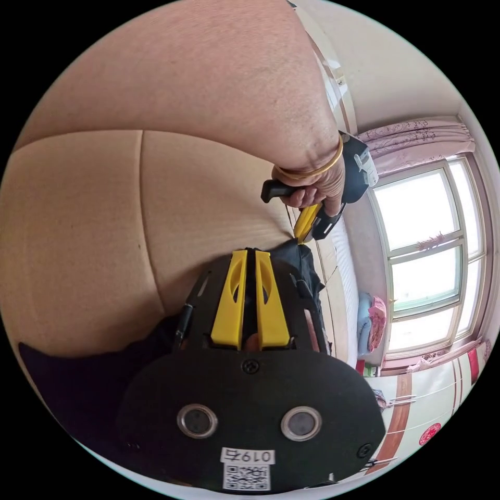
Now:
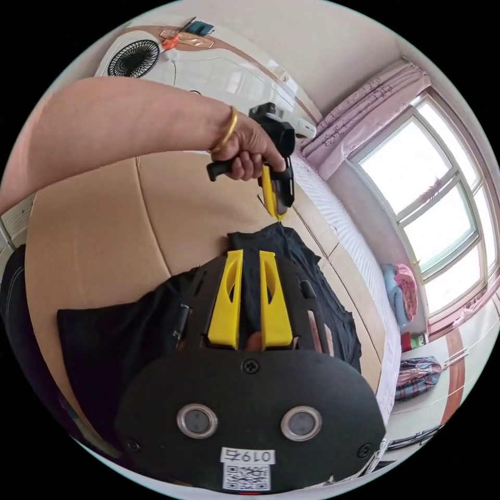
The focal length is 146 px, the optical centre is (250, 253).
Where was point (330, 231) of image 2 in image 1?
[333, 253]
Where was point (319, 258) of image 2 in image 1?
[321, 285]
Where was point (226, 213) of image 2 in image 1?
[251, 217]
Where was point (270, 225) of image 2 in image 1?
[290, 241]
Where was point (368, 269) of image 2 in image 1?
[350, 295]
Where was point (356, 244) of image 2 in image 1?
[347, 267]
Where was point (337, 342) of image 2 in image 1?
hidden
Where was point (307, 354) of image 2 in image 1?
on the gripper
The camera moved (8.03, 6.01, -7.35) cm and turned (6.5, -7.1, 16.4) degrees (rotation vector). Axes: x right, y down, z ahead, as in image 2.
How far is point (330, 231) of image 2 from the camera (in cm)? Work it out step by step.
In image 1: (333, 253)
Lens distortion: too large to triangulate
Estimated depth ~ 73.7 cm
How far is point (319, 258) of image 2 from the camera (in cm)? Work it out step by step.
In image 1: (321, 285)
Lens distortion: too large to triangulate
Estimated depth ~ 47.6 cm
